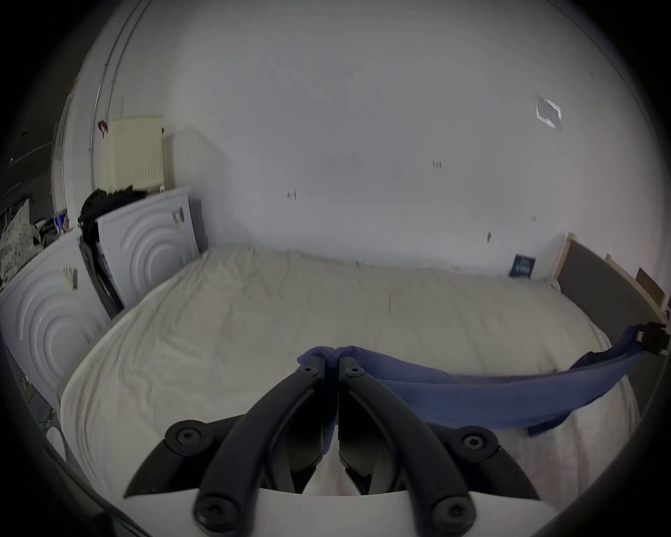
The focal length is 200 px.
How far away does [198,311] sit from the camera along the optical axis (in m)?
0.494

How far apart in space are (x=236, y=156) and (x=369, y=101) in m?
0.692

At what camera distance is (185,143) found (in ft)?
2.714

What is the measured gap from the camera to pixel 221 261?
0.771 metres

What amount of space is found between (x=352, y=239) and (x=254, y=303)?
1.806 ft

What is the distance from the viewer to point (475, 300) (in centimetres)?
61.6

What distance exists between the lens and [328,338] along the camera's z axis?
462mm

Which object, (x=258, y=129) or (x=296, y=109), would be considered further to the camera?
(x=258, y=129)

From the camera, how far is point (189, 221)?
0.897 metres

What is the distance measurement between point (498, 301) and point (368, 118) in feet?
2.971

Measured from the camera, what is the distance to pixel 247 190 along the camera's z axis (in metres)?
0.913

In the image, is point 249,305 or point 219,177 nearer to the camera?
point 249,305

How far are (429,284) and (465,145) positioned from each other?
0.629 meters

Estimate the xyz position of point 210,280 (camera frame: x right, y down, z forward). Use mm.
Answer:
(-461, 39, 643)

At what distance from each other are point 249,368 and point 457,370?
465 mm

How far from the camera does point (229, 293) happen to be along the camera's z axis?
1.923 ft

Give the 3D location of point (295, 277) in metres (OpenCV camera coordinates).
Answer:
(-0.146, 0.027, 0.708)

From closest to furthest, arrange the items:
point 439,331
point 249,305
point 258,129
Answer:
point 439,331
point 249,305
point 258,129

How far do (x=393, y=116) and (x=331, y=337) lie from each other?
854 mm

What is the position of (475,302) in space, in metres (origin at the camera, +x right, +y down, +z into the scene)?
(0.502, 0.118, 0.601)

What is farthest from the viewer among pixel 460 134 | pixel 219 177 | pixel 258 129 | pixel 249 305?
pixel 219 177

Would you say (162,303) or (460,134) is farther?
(460,134)

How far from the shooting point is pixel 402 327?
50.3 cm
